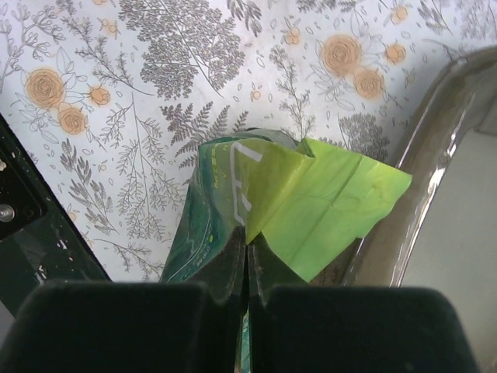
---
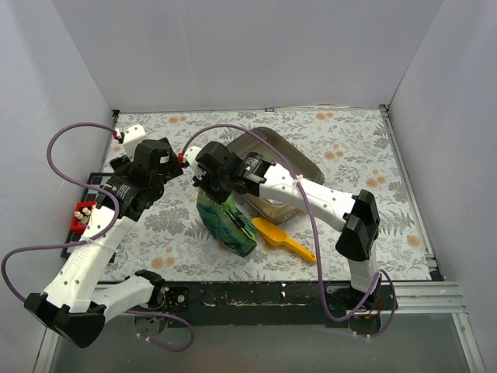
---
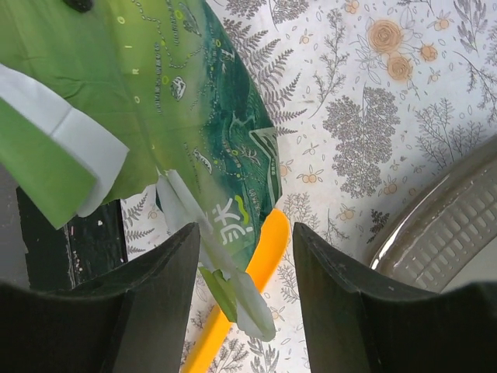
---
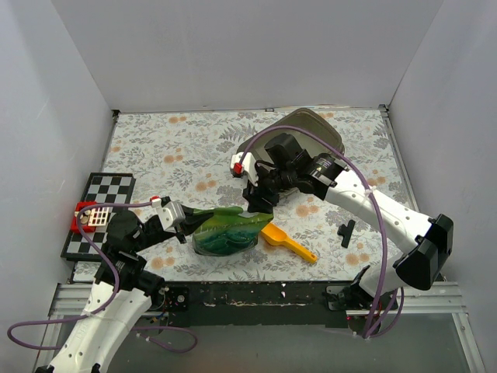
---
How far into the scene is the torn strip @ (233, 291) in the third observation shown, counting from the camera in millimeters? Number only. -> 176
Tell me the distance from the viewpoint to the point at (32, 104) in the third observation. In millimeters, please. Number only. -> 77
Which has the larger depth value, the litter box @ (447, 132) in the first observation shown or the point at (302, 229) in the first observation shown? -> litter box @ (447, 132) in the first observation shown
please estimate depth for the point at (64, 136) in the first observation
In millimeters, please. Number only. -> 318
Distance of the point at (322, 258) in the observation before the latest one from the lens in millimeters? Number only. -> 98
